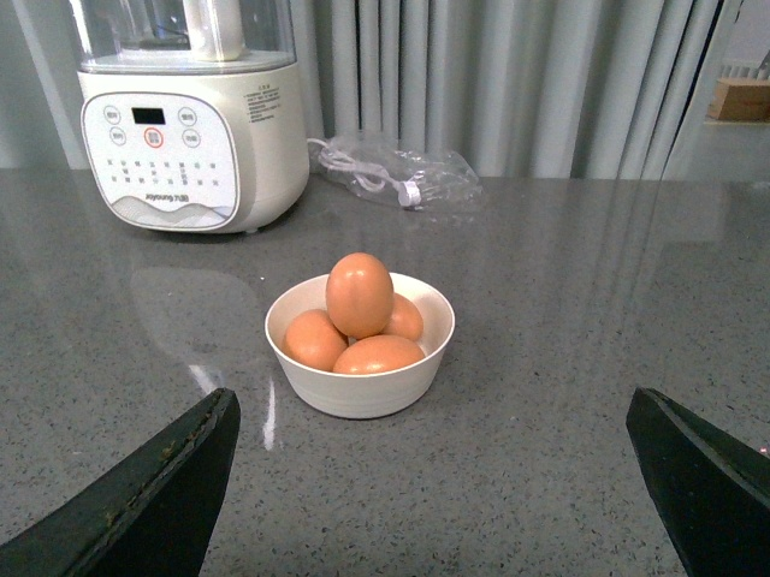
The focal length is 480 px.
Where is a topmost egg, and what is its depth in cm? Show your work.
Location: (359, 285)
Edge pixels: (359, 253), (359, 338)
Span in pixels = 338 - 253 = 85 px
Physical span: about 5.3 cm
Distance from the camera = focal length * physical span / span in pixels = 480 * 5.3 / 85 = 29.9 cm
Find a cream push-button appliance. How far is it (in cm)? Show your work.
Location: (194, 126)
Edge pixels: (81, 122), (299, 102)
Span in pixels = sqrt((299 - 81)^2 + (122 - 102)^2) = 219 px
Physical span: about 21.1 cm
Distance from the camera = focal length * physical span / span in pixels = 480 * 21.1 / 219 = 46.2 cm
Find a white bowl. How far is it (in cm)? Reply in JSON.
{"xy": [383, 393], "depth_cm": 27.0}
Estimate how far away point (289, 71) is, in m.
0.496
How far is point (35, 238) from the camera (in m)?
0.521
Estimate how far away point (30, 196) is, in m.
0.642
